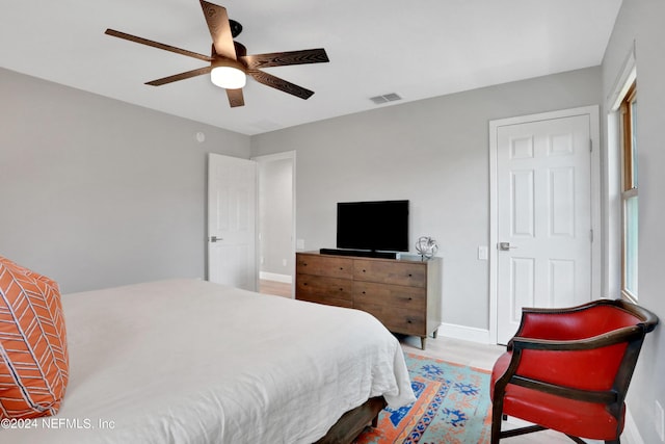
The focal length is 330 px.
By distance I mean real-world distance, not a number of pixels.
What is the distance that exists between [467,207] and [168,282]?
2907 mm

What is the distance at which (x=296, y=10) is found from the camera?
216 centimetres

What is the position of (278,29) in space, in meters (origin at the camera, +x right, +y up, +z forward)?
(-0.38, 1.36, 2.37)

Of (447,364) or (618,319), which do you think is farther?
(447,364)

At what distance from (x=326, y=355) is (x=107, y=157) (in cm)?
355

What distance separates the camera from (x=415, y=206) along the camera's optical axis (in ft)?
12.4

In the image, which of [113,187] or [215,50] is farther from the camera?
[113,187]

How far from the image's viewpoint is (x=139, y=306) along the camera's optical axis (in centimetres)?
205

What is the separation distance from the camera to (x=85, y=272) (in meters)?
3.49

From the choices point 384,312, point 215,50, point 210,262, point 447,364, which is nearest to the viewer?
point 215,50

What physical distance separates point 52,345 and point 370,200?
3411 mm

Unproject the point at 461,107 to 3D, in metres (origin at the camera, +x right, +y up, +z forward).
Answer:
(1.35, 1.19, 3.50)

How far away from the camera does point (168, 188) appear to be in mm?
4230

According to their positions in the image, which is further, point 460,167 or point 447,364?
point 460,167

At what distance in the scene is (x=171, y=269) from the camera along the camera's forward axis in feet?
13.9

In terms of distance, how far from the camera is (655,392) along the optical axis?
1455 mm

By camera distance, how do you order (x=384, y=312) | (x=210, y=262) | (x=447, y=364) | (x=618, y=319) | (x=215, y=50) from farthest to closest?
(x=210, y=262)
(x=384, y=312)
(x=447, y=364)
(x=215, y=50)
(x=618, y=319)

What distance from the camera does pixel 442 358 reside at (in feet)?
10.00

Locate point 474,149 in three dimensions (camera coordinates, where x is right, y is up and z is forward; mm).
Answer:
(1456, 747, 3439)

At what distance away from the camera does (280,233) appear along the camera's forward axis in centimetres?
693

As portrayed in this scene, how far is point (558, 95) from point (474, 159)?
881 mm

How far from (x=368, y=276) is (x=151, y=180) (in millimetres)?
2838

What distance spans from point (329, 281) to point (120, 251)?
7.81 ft
